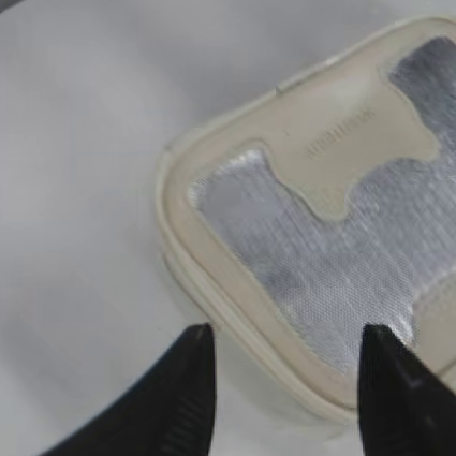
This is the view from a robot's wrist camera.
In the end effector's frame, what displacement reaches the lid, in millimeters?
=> right: 52 millimetres, up: 1 millimetre and forward: 133 millimetres
